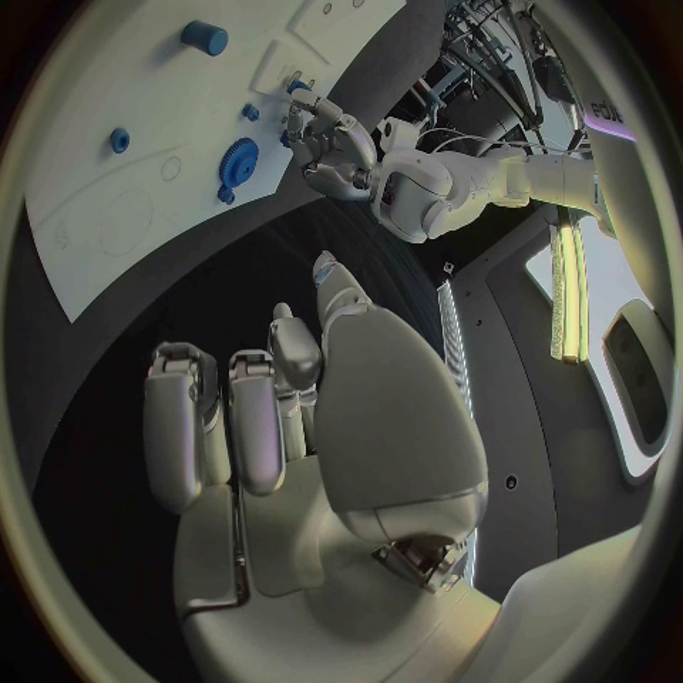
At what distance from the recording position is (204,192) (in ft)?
0.633

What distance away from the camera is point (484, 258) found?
224.2cm

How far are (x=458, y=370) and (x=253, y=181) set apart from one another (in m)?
2.060

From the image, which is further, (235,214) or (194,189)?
(235,214)

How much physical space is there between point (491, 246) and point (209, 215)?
11.059 ft

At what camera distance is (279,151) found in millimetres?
268

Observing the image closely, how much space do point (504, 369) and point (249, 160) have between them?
1.963m

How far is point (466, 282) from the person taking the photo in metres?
2.343

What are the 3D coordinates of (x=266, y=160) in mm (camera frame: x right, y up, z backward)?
(-117, 246, -259)

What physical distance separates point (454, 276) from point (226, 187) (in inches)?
126.58

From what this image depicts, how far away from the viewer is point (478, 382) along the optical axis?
1.448m

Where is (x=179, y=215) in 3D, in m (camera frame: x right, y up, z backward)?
(-0.201, 0.129, -0.179)

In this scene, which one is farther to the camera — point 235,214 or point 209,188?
point 235,214

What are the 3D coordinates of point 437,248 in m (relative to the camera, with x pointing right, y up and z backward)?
(1.521, 1.104, -2.511)

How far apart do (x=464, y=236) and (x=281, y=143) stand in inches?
119.60

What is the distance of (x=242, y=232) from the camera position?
0.387 metres

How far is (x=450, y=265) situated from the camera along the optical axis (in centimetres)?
256.0

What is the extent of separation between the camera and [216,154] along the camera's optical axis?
164mm

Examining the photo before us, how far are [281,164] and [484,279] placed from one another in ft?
8.930

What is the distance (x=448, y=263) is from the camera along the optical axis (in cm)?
255.8
